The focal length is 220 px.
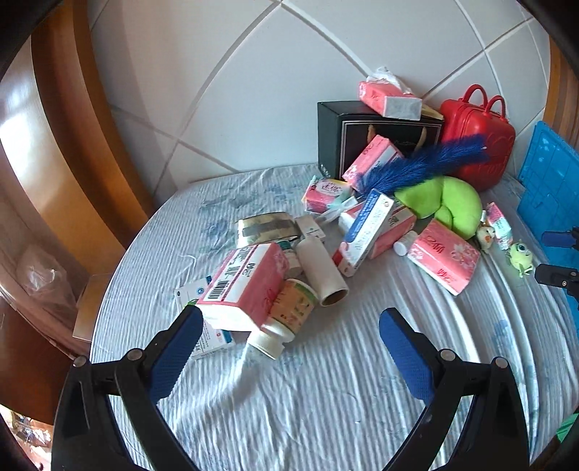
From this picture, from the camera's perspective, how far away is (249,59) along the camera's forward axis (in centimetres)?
34.9

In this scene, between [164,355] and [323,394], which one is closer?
[164,355]

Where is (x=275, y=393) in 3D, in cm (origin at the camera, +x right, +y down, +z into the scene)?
(-1.8, 18.9, 23.9)

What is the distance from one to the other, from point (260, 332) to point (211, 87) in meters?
0.500

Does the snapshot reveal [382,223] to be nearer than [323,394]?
No

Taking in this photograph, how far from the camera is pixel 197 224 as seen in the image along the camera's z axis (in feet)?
1.473

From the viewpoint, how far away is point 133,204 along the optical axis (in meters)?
0.476

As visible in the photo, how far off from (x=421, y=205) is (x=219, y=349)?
0.407m

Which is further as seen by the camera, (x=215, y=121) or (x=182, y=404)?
(x=215, y=121)

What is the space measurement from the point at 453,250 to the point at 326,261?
0.703ft

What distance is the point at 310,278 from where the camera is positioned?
31.0 cm

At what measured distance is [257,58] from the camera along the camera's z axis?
0.350 m

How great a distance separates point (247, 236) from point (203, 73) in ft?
1.269

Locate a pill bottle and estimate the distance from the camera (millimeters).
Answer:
(286,319), 258 millimeters

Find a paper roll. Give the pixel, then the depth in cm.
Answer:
[322,272], 30.5 cm

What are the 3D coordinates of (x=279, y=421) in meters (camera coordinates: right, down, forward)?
(-0.012, 0.218, 0.214)

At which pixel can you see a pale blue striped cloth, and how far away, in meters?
(326, 391), 0.236 meters

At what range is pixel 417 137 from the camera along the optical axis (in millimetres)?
380

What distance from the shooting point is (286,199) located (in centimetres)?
47.1

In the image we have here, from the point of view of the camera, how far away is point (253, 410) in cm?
22.4

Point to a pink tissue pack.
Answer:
(246, 283)
